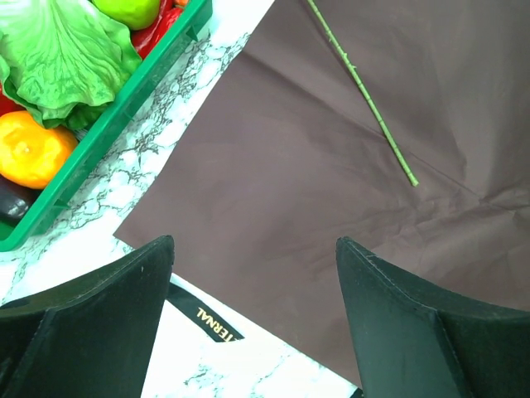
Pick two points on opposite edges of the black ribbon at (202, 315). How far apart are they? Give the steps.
Actual size ≈ 2.4 cm
Opposite edges: (195, 323), (209, 308)
Size in the image = √((209 - 195)² + (323 - 308)²) = 21 px
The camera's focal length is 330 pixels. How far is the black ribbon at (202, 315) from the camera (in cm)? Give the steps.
Distance = focal length × actual size / size in the image = 330 × 2.4 / 21 = 37.7 cm
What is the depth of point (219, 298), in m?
0.38
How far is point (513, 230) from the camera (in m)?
0.40
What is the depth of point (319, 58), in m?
0.41
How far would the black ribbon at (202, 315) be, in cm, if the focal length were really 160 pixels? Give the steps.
Distance = focal length × actual size / size in the image = 160 × 2.4 / 21 = 18.3 cm
